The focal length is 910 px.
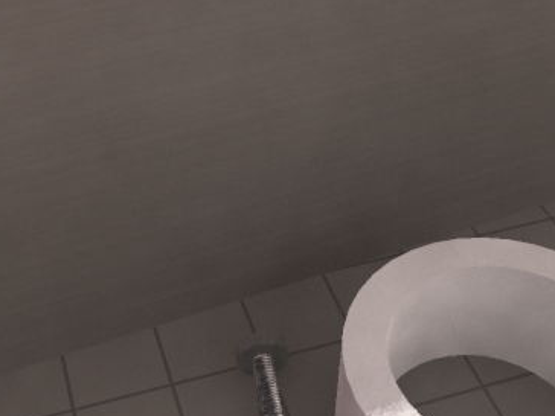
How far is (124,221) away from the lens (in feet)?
1.018

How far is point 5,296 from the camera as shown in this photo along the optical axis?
1.015 ft

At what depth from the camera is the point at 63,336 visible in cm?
33.3

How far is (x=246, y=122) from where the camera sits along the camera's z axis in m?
0.305

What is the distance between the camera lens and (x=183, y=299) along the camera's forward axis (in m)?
0.348

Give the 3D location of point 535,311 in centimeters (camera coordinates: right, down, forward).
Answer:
(9.0, 3.6, 31.9)

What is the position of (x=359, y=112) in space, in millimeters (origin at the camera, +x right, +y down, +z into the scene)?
(29, -34, 323)

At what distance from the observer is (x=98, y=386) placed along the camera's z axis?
33.0cm

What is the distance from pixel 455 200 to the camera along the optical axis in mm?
378

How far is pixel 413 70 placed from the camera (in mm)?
321

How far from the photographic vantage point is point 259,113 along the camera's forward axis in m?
0.304

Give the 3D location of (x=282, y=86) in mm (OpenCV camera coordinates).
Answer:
(2, -40, 301)
